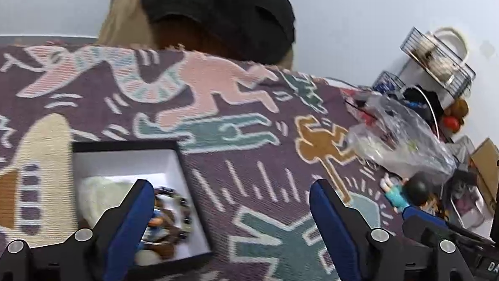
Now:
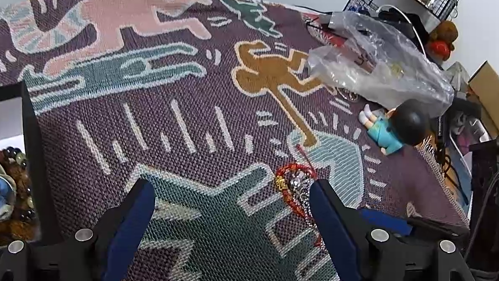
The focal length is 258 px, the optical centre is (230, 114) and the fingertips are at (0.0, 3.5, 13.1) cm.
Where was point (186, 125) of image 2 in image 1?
[269, 181]
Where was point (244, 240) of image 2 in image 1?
[306, 261]
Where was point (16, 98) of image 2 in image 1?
[167, 149]
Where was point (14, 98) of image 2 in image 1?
[165, 149]
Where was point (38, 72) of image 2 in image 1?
[152, 122]
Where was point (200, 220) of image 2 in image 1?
[281, 246]
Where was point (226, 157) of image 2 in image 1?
[295, 206]
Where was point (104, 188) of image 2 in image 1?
[220, 221]
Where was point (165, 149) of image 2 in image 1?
[257, 197]
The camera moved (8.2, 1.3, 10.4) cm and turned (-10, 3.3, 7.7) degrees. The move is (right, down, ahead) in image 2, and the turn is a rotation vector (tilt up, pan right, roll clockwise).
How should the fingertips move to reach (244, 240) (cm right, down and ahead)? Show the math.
Same point in image 1: (306, 261)
Lens distortion: too large to triangulate
Estimated depth ≈ 18.5 cm
Right of the camera ≈ 1.1 cm
Down from the camera ≈ 9.9 cm
Offset = (right, down, depth) - fingertips = (1.1, 9.9, 18.5) - (0.0, 3.5, 13.1) = (1.1, 6.4, 5.4) cm
Between the fingers? no
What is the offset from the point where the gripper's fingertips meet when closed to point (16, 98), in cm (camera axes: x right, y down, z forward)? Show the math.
Same point in image 1: (167, 149)
Lens distortion: too large to triangulate
Estimated depth ≈ 14.1 cm
Right of the camera ≈ -15.7 cm
Down from the camera ≈ -1.2 cm
Offset = (right, down, depth) - fingertips = (-15.7, -1.2, 14.1) - (0.0, 3.5, 13.1) = (-15.7, -4.7, 1.0) cm
Between the fingers? no
